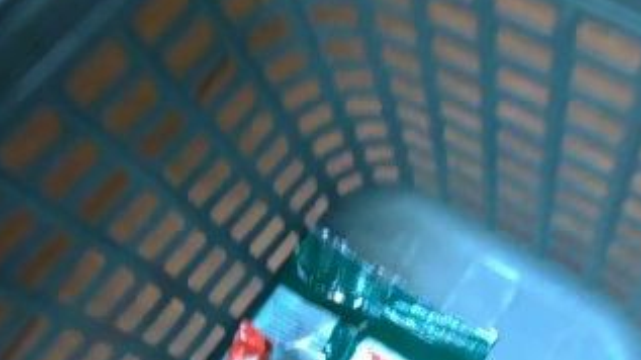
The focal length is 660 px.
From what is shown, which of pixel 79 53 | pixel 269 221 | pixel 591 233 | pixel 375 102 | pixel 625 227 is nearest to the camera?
pixel 79 53

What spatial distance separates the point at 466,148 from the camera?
34.5 centimetres

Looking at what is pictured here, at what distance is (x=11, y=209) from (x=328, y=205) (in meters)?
0.195

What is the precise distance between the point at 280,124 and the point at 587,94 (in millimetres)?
173

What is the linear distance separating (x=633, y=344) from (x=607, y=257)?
62mm

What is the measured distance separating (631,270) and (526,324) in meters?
0.084

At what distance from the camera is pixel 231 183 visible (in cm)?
36.3

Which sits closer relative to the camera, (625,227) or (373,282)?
(625,227)

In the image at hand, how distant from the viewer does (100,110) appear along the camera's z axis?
283mm

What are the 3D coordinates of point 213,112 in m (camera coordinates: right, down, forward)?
(-0.049, -0.032, 0.328)

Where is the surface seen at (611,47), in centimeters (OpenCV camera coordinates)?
(10.1, -4.7, 21.6)

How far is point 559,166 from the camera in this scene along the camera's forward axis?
0.966 feet

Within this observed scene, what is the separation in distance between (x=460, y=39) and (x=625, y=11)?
0.085 metres

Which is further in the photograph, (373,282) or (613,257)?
(373,282)

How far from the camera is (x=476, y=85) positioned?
11.62 inches

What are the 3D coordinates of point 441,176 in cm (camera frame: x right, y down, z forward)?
(7.3, -0.2, 38.8)

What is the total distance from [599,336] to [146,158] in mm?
261

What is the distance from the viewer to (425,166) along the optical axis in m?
0.393

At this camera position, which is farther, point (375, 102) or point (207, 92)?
point (375, 102)

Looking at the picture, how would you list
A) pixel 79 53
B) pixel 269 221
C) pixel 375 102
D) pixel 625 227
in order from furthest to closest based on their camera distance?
pixel 269 221, pixel 375 102, pixel 625 227, pixel 79 53

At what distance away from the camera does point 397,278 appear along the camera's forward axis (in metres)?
0.408

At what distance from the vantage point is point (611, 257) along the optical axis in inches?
12.56

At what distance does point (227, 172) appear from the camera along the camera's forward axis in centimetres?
35.6
